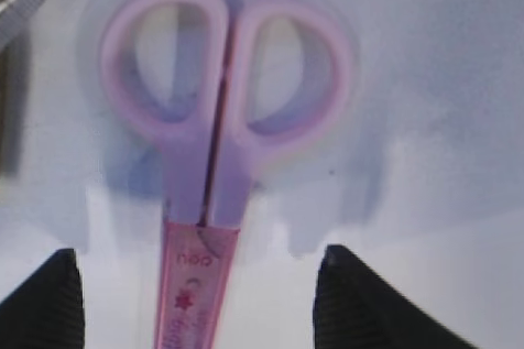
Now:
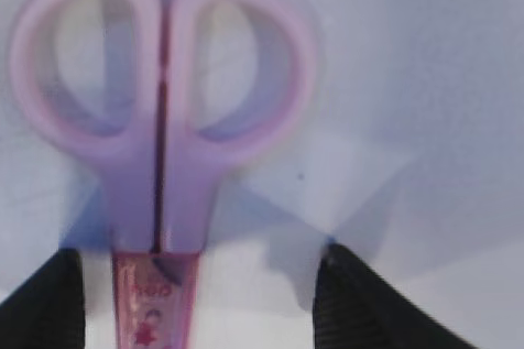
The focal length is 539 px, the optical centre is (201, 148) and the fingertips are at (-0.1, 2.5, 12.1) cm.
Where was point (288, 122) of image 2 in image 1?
[325, 123]
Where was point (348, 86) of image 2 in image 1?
[379, 95]
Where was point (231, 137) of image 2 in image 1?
[275, 132]
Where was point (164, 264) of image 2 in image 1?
[207, 238]
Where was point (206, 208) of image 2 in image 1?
[248, 192]
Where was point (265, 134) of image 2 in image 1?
[305, 132]
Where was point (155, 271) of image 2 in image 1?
[199, 243]
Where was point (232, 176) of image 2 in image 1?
[273, 166]
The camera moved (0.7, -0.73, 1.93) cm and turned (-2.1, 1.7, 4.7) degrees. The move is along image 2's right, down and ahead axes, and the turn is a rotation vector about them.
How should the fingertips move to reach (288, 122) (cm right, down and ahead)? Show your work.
In image 1: (325, 123)
Lens distortion: small
Corrected for the turn = (325, 123) rotated by (2.1, -1.7, -4.7) degrees = (305, 94)
Shift in y = 94 - 122 = -28 px
Pixels from centre = 94 - 148 = -54 px
Depth = (focal length · move down - pixels from centre · move ahead) / shift = (539 · (-0.73) - (-54) · 1.93) / (-28) = (-393.47 - (-104.22)) / (-28) = -289.25 / (-28) = 10.3 cm
Right of the camera = (x - centre x) · depth / focal length = (288 - 201) · 10.3 / 539 = 1.7 cm
Down from the camera = (y - centre y) · depth / focal length = (122 - 148) · 10.3 / 539 = -0.5 cm
From the fingertips = (right, down, depth) - fingertips = (1.7, -0.5, 10.3) - (-0.1, 2.5, 12.1) = (1.8, -3.0, -1.8) cm
Between the fingers? no
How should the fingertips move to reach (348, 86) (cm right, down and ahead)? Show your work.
In image 1: (379, 95)
Lens distortion: small
Corrected for the turn = (379, 95) rotated by (2.1, -1.7, -4.7) degrees = (357, 62)
Shift in y = 62 - 86 = -24 px
Pixels from centre = 62 - 148 = -86 px
Depth = (focal length · move down - pixels from centre · move ahead) / shift = (539 · (-0.73) - (-86) · 1.93) / (-24) = (-393.47 - (-165.98)) / (-24) = -227.49 / (-24) = 9.5 cm
Right of the camera = (x - centre x) · depth / focal length = (348 - 201) · 9.5 / 539 = 2.6 cm
Down from the camera = (y - centre y) · depth / focal length = (86 - 148) · 9.5 / 539 = -1.1 cm
From the fingertips = (right, down, depth) - fingertips = (2.6, -1.1, 9.5) - (-0.1, 2.5, 12.1) = (2.7, -3.6, -2.6) cm
Between the fingers? no
